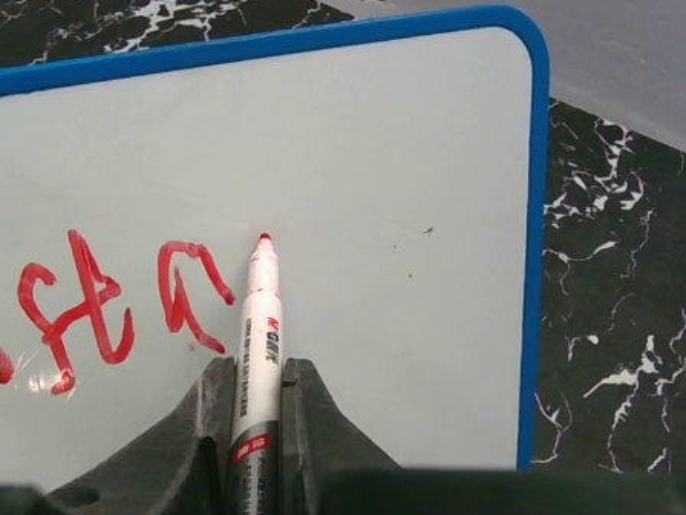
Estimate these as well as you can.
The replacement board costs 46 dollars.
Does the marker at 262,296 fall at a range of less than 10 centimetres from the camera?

no

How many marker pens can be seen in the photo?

One marker pen

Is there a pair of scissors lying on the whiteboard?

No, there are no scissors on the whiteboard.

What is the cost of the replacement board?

46 dollars

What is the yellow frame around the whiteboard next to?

The whiteboard's frame is actually blue, and it is next to a dark surface with white veins.

